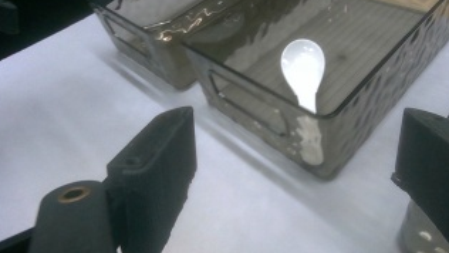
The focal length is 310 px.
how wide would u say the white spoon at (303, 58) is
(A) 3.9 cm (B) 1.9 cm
(A) 3.9 cm

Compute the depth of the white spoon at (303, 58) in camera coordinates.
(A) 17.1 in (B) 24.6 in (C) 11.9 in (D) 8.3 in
(C) 11.9 in

